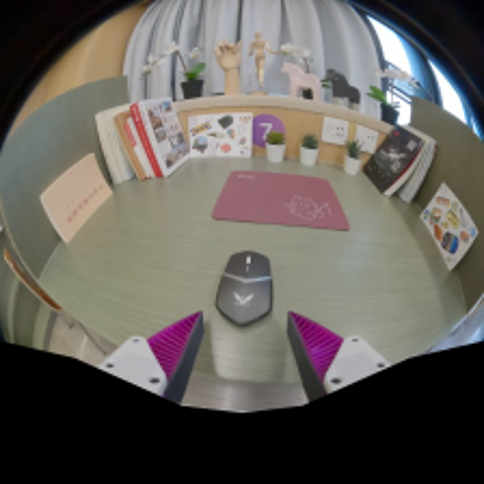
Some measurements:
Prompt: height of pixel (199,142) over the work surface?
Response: 5.3 centimeters.

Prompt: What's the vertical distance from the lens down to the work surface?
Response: 21.1 centimeters.

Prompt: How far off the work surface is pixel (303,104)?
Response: 19.2 centimeters.

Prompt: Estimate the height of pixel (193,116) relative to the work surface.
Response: 14.9 centimeters.

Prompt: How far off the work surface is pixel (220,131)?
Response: 8.8 centimeters.

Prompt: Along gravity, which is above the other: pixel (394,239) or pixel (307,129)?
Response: Pixel (307,129).

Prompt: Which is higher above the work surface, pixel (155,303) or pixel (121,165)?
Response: Pixel (121,165).

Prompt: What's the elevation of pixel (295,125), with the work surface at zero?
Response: 11.6 centimeters.

